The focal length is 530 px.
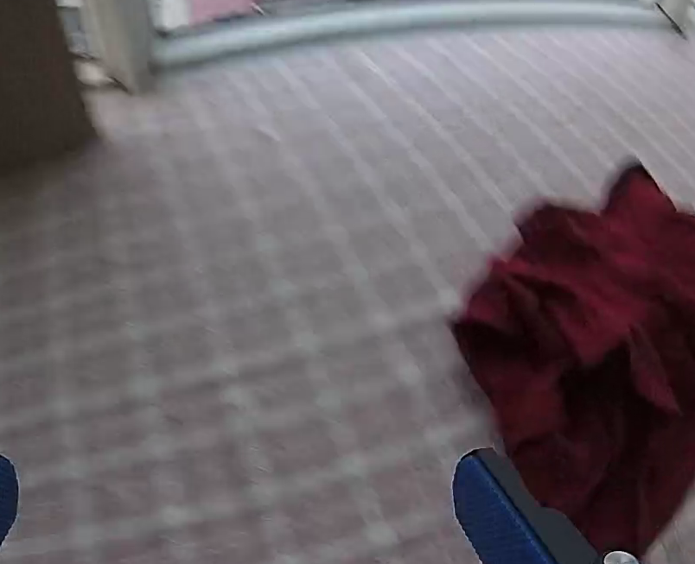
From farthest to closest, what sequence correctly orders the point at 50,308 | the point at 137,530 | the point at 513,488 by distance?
1. the point at 50,308
2. the point at 137,530
3. the point at 513,488

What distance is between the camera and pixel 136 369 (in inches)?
11.20

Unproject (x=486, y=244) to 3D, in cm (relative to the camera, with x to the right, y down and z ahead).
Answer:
(9.7, -2.6, 36.3)

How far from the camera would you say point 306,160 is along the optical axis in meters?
0.407

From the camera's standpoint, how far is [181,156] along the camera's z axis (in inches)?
15.93

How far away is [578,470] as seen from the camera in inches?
9.69

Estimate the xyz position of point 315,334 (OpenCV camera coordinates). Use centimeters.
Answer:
(-1.8, 3.0, 30.8)

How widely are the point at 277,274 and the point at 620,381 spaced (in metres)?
0.221

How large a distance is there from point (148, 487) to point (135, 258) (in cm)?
15.8

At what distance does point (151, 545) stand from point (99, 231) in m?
0.224

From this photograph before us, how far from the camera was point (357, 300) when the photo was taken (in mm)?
327

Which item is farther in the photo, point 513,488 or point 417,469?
point 417,469

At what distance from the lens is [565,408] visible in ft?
0.886

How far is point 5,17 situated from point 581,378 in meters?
0.454

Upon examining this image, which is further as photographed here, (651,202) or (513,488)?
(651,202)

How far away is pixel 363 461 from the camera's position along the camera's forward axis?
0.864 feet

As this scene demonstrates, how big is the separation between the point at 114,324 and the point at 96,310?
18mm

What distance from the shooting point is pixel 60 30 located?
1.084 feet

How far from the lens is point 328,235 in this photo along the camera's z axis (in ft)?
1.177

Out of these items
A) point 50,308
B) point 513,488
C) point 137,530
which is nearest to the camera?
point 513,488

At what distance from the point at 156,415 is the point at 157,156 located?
227 millimetres

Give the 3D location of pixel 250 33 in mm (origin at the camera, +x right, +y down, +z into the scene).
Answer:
(-92, -262, 512)
